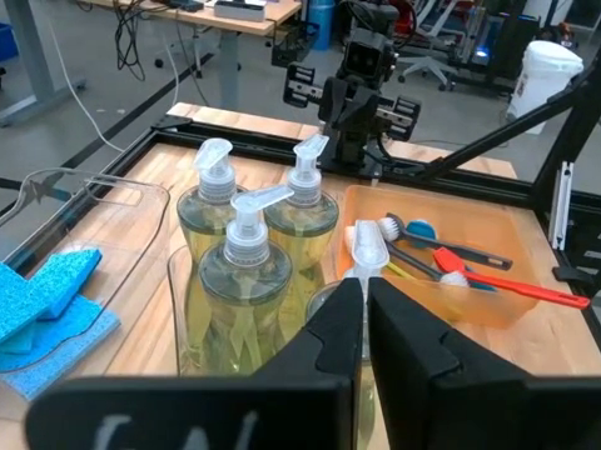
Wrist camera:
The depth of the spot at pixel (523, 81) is 3.06 m.
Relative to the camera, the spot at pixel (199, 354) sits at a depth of 0.35 m.
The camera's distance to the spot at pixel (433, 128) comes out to 3.06 m.
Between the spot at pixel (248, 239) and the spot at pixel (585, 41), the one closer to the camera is the spot at pixel (248, 239).
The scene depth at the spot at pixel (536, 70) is 2.96 m.
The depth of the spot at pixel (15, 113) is 2.45 m.
